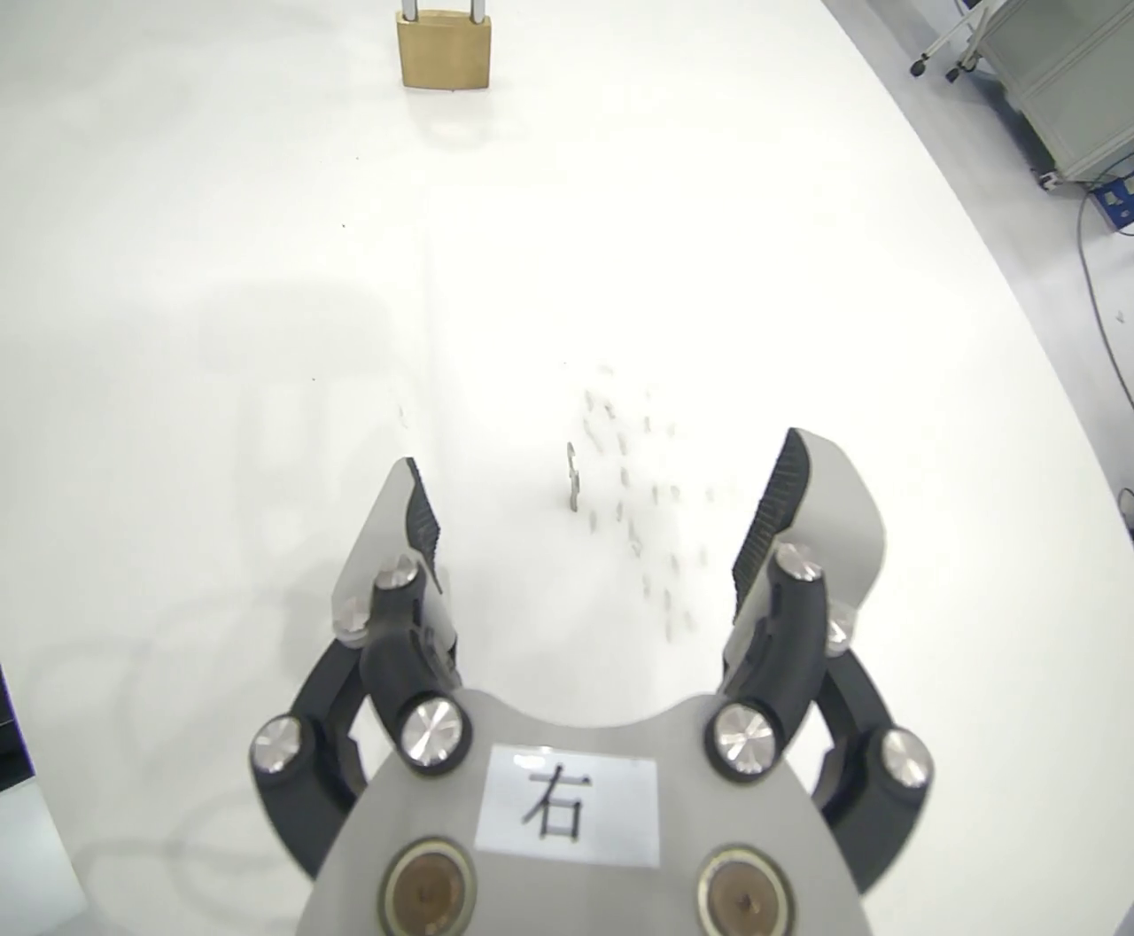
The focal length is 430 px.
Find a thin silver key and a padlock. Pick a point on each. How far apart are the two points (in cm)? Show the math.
Thin silver key: pixel (572, 476), depth: about 17.9 cm
Padlock: pixel (442, 50), depth: about 19.8 cm
Offset in the image plane: about 21.6 cm
Depth offset = 19.8 - 17.9 = 1.9 cm
Total distance = sqrt(offset in the image plane^2 + depth offset^2) = sqrt(21.6^2 + 1.9^2) = 21.7 cm
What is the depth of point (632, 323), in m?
0.204
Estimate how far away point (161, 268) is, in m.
0.162
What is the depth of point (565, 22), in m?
0.247
